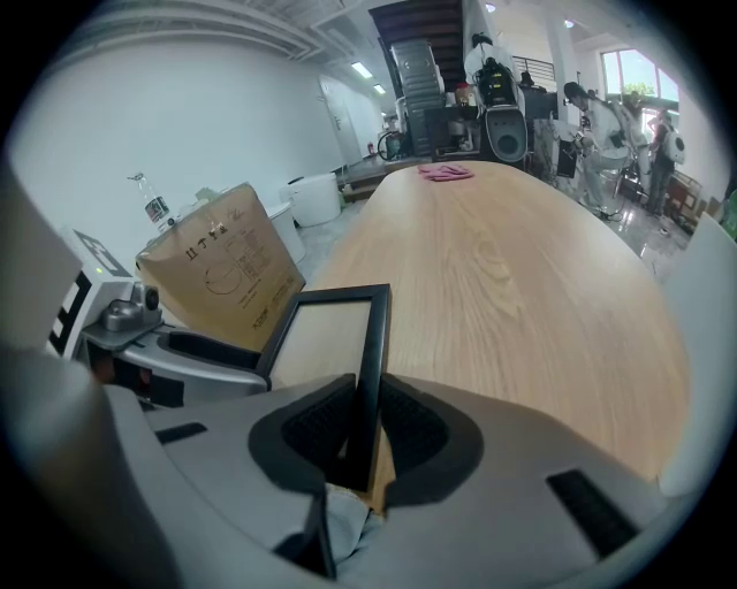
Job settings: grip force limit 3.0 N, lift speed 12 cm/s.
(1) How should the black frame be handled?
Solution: Grip it gently by one edge and keep it level so it doesn't twist or scrape the table.
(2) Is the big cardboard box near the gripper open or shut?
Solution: Shut
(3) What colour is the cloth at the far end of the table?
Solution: Pink
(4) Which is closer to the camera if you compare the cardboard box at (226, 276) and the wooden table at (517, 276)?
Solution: the wooden table
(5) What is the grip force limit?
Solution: 3.0 N
